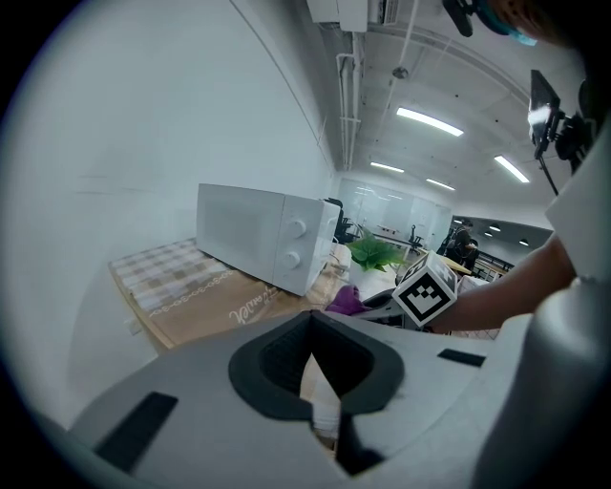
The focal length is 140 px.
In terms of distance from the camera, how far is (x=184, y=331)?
189mm

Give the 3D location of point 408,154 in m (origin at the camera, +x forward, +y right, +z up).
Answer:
(3.745, 3.303, 2.911)

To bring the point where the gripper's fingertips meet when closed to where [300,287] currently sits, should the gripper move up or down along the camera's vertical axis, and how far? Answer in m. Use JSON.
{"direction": "down", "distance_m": 0.060}

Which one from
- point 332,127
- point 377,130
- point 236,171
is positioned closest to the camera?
point 236,171

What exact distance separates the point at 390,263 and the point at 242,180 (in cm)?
107.7

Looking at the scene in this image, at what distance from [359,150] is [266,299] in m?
5.609

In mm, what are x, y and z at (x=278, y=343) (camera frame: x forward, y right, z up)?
(69, -16, -55)

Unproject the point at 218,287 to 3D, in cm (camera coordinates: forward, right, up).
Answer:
(33.8, -23.8, -11.9)

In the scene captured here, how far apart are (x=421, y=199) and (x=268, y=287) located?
603.9 centimetres

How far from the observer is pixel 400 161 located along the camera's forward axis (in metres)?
4.059

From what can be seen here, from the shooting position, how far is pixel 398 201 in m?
4.639

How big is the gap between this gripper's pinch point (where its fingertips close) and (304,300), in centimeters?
27.5

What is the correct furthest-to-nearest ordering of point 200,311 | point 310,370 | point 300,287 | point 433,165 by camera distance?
1. point 433,165
2. point 300,287
3. point 200,311
4. point 310,370

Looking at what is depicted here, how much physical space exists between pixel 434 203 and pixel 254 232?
6.282 m

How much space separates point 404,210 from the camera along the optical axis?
4609 mm

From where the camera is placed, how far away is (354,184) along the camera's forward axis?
5.089 meters

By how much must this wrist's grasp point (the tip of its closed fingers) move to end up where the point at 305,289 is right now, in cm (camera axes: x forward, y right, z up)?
(24.5, -1.3, -6.7)

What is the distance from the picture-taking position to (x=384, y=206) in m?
4.836

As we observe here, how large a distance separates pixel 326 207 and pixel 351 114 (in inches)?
114.86

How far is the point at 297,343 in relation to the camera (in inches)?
3.31

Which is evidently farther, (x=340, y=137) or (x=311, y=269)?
(x=340, y=137)

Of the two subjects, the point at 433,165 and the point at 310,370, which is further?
the point at 433,165

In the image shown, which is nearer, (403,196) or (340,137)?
(340,137)

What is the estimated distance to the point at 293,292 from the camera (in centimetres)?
36.8

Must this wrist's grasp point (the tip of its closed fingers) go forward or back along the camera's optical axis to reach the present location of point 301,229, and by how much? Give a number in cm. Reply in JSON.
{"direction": "forward", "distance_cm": 19.6}

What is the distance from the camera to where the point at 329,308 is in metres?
0.299

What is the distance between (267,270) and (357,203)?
5.374 meters
